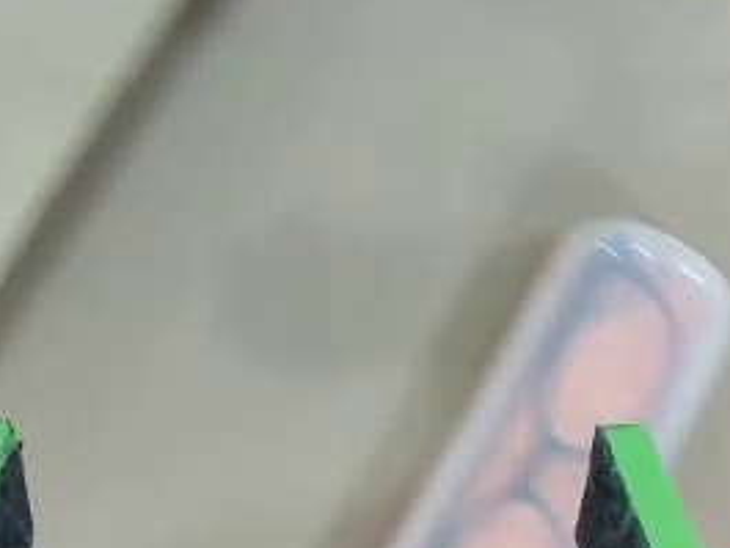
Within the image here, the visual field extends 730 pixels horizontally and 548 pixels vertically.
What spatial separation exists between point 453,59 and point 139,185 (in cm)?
10.1

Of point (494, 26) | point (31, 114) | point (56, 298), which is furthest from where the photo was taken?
point (494, 26)

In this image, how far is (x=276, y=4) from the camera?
282 millimetres

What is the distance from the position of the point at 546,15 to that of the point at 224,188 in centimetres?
11.4

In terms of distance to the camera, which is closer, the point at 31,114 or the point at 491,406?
the point at 31,114

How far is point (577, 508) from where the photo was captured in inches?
12.07

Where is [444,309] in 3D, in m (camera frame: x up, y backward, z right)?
(-0.011, -0.296, 0.024)

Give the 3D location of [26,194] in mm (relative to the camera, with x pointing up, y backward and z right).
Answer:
(19, -234, -83)

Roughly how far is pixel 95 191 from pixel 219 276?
0.140 feet

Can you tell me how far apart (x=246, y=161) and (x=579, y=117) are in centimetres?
10.5

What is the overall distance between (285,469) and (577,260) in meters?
0.108

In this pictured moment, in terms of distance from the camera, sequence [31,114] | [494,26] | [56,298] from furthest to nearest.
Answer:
[494,26], [56,298], [31,114]

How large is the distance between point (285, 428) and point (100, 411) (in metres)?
0.053

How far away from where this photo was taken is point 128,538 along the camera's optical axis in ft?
0.911

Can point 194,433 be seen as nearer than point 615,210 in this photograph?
Yes

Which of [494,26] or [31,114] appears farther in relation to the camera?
[494,26]

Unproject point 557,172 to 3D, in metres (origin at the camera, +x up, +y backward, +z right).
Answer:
(0.031, -0.303, 0.060)

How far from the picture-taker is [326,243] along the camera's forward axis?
28.8cm

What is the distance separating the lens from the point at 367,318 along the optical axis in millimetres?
291

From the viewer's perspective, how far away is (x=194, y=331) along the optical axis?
280 mm

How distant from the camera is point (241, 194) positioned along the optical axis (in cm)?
28.2

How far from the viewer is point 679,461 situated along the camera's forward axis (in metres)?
0.316

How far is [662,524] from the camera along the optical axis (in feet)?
0.372
